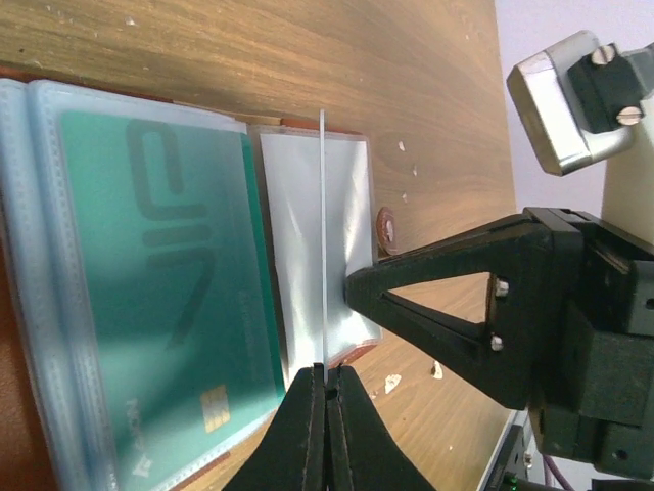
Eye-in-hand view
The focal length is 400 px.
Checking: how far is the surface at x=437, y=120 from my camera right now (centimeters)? 30.4cm
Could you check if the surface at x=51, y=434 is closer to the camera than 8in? Yes
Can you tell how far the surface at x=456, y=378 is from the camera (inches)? 11.7in
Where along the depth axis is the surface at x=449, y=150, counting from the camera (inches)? 12.6in
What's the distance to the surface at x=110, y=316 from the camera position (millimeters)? 89mm
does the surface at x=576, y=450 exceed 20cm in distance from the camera No
